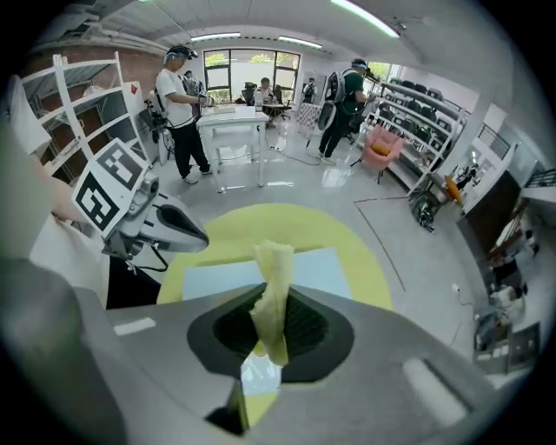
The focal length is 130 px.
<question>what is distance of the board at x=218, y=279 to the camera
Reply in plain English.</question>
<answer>The depth is 22cm.</answer>
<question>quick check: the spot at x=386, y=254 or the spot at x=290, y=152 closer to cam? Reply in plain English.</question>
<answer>Going with the spot at x=386, y=254.</answer>
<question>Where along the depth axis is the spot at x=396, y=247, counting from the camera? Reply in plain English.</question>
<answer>Around 120cm.</answer>
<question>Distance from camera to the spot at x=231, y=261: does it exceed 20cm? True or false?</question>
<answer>True.</answer>
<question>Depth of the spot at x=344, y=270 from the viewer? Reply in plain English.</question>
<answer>Its depth is about 31cm.</answer>
